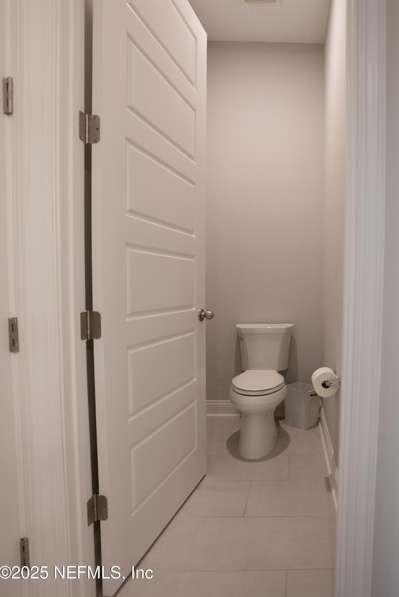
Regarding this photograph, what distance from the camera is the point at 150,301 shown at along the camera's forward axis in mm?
1709

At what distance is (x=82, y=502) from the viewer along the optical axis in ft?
4.47

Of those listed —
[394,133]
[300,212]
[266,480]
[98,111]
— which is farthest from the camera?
[300,212]

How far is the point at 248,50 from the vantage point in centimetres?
319

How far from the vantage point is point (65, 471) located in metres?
1.30

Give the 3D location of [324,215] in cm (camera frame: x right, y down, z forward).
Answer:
(90, -59, 303)

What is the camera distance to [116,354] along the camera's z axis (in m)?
1.48

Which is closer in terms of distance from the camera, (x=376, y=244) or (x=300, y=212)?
(x=376, y=244)

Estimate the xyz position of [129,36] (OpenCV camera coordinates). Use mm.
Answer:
(-253, -950, 1530)

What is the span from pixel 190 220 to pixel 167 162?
334 millimetres

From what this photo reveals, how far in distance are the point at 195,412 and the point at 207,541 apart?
2.00 ft

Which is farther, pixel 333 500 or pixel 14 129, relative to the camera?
pixel 333 500

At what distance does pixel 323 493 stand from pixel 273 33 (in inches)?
120

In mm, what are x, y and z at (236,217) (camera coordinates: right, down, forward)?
(286, -624, 3258)

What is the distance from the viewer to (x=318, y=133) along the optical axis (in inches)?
125

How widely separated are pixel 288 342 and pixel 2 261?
2.32 metres

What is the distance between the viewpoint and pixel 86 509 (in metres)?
1.38

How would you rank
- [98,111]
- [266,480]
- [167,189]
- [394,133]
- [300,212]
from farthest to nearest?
[300,212] > [266,480] > [167,189] > [98,111] > [394,133]

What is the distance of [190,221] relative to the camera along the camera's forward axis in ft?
6.90

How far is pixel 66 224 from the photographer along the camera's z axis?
1.28 m

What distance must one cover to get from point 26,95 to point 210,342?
2.37m

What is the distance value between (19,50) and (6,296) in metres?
0.71

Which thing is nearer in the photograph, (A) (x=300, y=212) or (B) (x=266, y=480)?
(B) (x=266, y=480)
